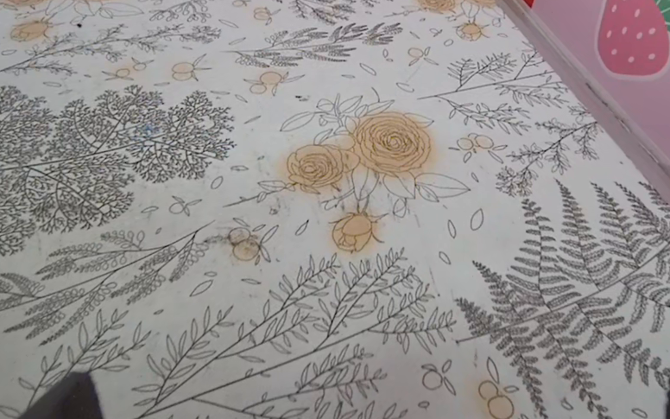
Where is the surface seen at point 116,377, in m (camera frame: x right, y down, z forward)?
(-0.071, 0.048, 0.216)

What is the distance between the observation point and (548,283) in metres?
0.24

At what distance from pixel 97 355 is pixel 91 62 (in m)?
0.16

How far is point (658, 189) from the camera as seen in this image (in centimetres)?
28.1

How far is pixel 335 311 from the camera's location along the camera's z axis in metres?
0.23

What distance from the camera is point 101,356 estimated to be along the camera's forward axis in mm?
219

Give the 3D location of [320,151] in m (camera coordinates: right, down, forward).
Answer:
(-0.006, -0.028, 0.285)

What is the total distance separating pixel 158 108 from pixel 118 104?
19mm

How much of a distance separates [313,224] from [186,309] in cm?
5.9

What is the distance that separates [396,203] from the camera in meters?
0.27

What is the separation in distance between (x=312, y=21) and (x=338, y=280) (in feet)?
0.58

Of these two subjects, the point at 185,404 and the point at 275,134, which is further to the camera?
the point at 275,134

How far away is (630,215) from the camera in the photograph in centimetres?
26.9

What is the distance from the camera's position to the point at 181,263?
24.3 cm

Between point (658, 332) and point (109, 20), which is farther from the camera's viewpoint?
point (109, 20)

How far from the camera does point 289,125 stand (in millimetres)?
295

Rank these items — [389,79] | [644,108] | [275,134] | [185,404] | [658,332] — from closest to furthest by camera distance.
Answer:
[185,404] < [658,332] < [275,134] < [389,79] < [644,108]

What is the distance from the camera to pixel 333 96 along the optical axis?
0.31m

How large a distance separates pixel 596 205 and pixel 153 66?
9.39 inches

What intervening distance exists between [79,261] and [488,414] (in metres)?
0.16

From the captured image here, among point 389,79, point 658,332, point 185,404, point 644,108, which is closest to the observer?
point 185,404

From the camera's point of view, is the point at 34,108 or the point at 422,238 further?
the point at 34,108

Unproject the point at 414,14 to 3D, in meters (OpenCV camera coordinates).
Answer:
(0.052, -0.122, 0.368)
